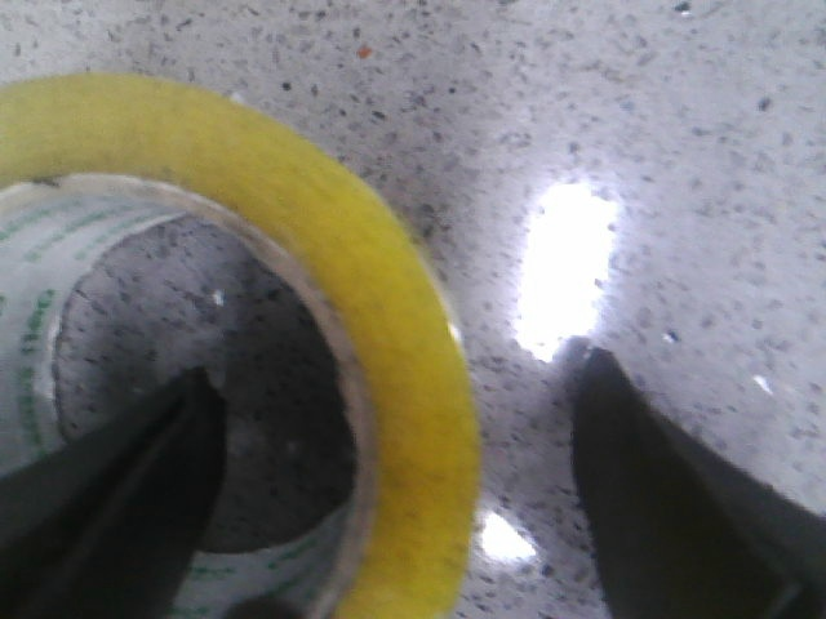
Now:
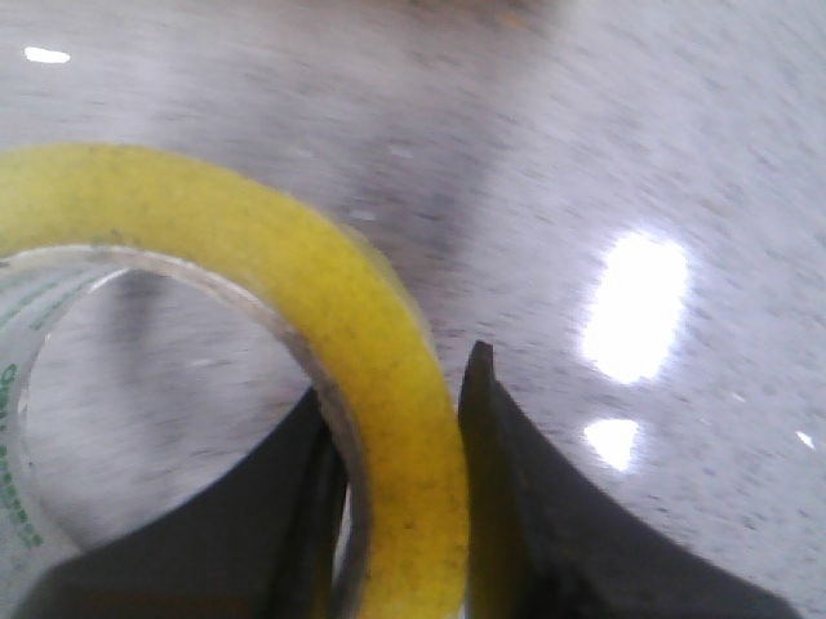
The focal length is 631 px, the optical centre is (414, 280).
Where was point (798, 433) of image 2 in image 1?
[754, 378]
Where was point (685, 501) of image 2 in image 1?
hidden
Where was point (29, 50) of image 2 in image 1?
out of view
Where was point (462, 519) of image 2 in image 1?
moved
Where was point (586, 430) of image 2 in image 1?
hidden
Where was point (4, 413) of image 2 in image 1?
moved
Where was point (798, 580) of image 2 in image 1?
hidden
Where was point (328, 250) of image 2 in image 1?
moved
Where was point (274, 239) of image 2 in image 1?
moved
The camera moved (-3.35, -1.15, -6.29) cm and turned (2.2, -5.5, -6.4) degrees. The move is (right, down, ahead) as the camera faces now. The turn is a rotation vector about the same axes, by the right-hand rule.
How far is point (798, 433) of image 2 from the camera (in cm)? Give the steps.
Same point in image 1: (754, 378)
Lens distortion: small
Corrected for the turn = (754, 378) rotated by (-2.2, 5.5, 6.4) degrees = (824, 453)
Disparity in x = 824 - 798 = 26 px
Pixels from centre = 824 - 414 = 410 px
Depth = (focal length · move right - pixels from centre · move ahead) / disparity = (631 · (-3.35) - 410 · (-6.29)) / 26 = (-2113.85 - (-2578.9)) / 26 = 465.05 / 26 = 17.9 cm
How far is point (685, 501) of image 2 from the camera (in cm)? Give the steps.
Same point in image 1: hidden, so can't triangulate
Depth by eye ≈ 19.4 cm
